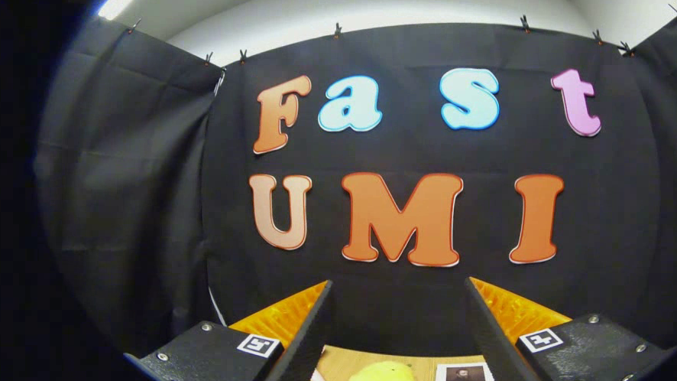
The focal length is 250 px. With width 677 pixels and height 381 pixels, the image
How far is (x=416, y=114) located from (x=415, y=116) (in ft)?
0.035

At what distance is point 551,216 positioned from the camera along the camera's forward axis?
570mm

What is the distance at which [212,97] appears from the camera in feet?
4.141

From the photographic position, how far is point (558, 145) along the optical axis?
1.842 ft

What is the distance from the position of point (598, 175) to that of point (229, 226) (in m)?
1.522

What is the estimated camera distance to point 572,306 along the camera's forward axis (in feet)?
1.615

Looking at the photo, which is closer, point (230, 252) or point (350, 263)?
point (350, 263)

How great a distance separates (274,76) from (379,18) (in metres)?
0.606

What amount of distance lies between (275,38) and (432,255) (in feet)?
4.926

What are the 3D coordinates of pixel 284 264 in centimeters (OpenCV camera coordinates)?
(-23.2, 34.0, 97.3)

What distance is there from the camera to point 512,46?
62.3 centimetres

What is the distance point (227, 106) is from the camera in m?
1.185

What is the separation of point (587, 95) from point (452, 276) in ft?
2.998

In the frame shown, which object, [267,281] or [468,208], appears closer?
[468,208]

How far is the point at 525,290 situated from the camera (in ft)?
1.930

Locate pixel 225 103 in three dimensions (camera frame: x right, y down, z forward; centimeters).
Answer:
(-64.3, -51.4, 119.7)

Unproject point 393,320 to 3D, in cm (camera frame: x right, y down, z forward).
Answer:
(16.4, 53.4, 77.1)

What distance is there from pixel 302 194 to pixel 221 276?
0.711m

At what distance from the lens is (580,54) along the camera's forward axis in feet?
1.581

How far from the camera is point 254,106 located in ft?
3.600

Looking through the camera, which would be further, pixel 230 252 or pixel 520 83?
pixel 230 252
